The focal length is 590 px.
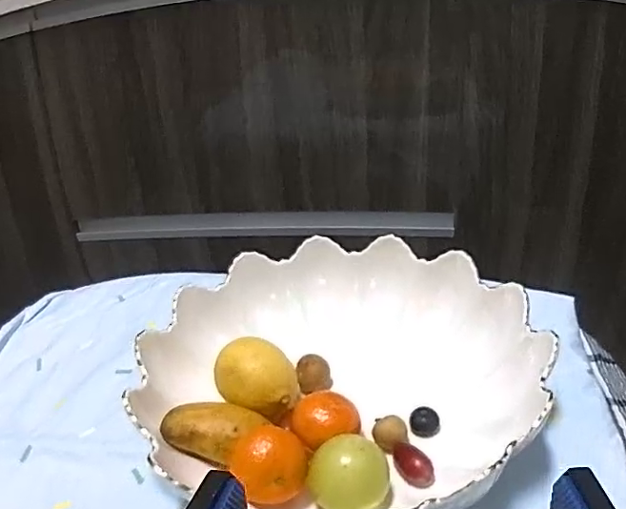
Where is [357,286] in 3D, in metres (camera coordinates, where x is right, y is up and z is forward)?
(0.037, -0.026, 0.488)

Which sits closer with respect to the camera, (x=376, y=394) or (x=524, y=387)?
(x=524, y=387)

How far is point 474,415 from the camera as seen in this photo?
0.382 meters

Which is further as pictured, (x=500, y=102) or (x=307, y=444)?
(x=500, y=102)

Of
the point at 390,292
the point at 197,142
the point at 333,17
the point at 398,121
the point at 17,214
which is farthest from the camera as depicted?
the point at 17,214

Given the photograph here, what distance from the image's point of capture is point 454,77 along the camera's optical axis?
2.281 feet

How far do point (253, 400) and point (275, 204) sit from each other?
18.63 inches

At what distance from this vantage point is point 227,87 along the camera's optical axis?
747 millimetres

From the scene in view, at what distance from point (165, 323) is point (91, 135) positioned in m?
0.411

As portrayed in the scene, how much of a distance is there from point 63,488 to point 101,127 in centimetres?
56.7

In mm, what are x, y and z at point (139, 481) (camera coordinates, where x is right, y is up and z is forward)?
(-123, -151, 372)

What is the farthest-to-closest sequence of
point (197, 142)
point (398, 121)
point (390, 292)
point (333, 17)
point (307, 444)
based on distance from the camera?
point (197, 142), point (398, 121), point (333, 17), point (390, 292), point (307, 444)

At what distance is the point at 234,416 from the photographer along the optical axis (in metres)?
0.357

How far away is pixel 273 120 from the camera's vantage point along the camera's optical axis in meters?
0.761

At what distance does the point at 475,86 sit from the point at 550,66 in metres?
0.098

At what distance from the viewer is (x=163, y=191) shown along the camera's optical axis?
837 millimetres

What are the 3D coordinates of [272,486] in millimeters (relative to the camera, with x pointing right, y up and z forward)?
(-26, -130, 316)

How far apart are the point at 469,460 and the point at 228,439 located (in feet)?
0.498

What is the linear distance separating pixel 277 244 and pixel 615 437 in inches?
22.76

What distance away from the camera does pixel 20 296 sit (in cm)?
97.9

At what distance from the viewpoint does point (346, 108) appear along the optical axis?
0.739 meters

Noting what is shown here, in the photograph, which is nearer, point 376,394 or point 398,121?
point 376,394

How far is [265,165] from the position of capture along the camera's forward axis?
0.795 metres
